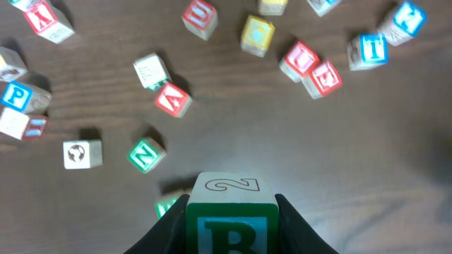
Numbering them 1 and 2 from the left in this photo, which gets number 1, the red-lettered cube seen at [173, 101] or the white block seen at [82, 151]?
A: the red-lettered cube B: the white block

B

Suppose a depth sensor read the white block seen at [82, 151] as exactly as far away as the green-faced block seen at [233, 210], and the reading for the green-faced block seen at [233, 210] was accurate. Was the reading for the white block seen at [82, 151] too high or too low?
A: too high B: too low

B

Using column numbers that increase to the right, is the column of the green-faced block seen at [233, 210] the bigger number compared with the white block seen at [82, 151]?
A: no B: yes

B

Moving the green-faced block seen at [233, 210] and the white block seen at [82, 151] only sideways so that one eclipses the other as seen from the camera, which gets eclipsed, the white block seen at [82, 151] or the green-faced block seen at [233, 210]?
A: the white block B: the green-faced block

A

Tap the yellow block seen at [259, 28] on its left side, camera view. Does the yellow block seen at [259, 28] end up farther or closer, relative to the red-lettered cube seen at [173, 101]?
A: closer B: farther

B

